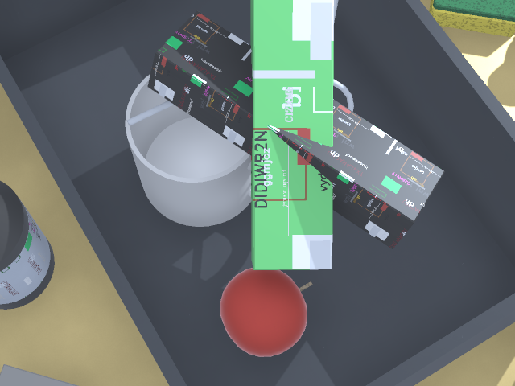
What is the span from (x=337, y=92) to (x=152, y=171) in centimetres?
18.5

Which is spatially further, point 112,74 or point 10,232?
point 112,74

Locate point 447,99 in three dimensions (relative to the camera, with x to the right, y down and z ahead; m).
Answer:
(0.128, -0.063, 0.595)

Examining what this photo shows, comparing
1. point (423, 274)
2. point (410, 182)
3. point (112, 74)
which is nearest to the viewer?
point (410, 182)

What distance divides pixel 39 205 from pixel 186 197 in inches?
5.09

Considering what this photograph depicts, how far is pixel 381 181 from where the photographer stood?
53.0 centimetres

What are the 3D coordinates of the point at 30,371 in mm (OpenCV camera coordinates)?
(-155, 123, 608)

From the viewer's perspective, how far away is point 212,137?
66.6 centimetres

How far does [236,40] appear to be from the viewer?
0.558 m

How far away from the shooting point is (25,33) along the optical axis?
679mm

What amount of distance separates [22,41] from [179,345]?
0.266 m

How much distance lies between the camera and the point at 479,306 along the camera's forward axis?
2.045 ft

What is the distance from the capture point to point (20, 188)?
2.158 feet

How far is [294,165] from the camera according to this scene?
1.751 feet

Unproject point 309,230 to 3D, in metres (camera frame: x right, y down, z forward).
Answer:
(0.031, 0.023, 0.538)

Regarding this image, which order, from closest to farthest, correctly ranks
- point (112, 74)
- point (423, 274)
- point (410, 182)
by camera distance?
point (410, 182)
point (423, 274)
point (112, 74)

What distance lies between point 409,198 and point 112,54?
11.29 inches

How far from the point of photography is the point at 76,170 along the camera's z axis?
66.0 centimetres

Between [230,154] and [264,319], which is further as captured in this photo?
[230,154]

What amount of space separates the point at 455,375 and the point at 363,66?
246mm

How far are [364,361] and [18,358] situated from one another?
23.8 centimetres

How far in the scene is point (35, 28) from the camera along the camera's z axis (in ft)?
2.231

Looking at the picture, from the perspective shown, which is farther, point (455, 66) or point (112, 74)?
point (112, 74)
